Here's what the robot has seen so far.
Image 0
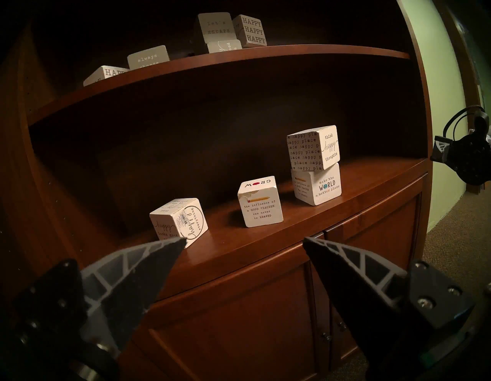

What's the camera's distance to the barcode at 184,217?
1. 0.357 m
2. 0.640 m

1

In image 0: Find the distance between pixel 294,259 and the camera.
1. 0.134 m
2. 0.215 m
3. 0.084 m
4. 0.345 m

4

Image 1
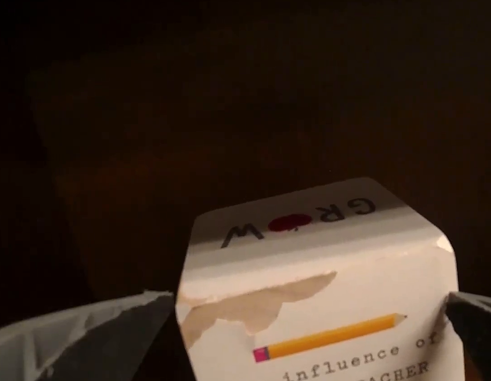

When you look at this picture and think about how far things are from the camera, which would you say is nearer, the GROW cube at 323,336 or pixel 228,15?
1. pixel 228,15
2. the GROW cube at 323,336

2

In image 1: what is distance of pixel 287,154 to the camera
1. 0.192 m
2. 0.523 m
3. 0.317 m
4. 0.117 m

3

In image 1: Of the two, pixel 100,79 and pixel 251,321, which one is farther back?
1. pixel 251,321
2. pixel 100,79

2

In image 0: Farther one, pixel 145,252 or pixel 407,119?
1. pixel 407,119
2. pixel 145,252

1

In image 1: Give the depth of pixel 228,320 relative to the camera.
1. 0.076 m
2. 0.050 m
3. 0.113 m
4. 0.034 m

3

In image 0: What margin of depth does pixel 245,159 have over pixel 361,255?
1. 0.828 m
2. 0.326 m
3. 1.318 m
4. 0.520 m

4

